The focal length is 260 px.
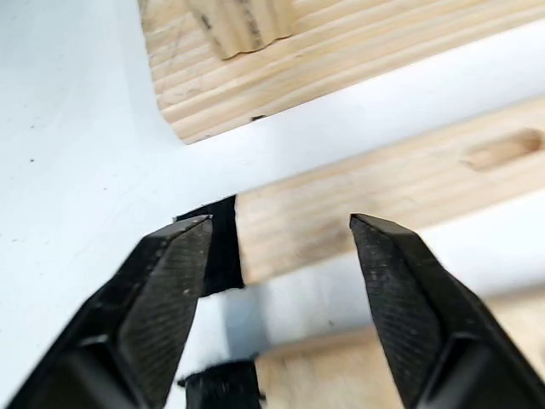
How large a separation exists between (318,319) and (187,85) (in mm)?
124

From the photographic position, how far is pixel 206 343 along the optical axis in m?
0.11

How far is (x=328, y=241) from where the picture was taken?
10.5cm

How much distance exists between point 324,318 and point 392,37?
0.14 meters

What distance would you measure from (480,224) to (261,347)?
0.10m

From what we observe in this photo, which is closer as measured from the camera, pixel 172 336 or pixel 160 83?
pixel 172 336

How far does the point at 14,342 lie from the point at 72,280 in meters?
0.04

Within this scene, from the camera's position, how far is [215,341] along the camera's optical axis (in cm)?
10.8

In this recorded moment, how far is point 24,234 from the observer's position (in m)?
0.14

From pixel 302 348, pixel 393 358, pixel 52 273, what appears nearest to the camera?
pixel 393 358

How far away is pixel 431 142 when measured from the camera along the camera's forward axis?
0.11m

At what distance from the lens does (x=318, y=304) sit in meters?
0.11

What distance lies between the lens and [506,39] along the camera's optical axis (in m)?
0.13

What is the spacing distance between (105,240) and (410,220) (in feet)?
0.47

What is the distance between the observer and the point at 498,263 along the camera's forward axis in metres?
0.10

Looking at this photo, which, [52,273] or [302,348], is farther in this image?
[52,273]

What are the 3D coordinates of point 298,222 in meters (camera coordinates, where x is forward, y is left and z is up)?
(0.109, -0.009, -0.004)

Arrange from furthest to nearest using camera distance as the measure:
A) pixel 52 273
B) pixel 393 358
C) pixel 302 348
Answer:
pixel 52 273, pixel 302 348, pixel 393 358

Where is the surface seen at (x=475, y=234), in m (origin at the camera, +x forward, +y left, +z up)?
(0.105, -0.080, -0.009)

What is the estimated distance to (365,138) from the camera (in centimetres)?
12.5

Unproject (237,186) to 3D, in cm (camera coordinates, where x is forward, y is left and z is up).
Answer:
(12.8, 2.0, 1.3)

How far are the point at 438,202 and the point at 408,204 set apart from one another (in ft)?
0.04
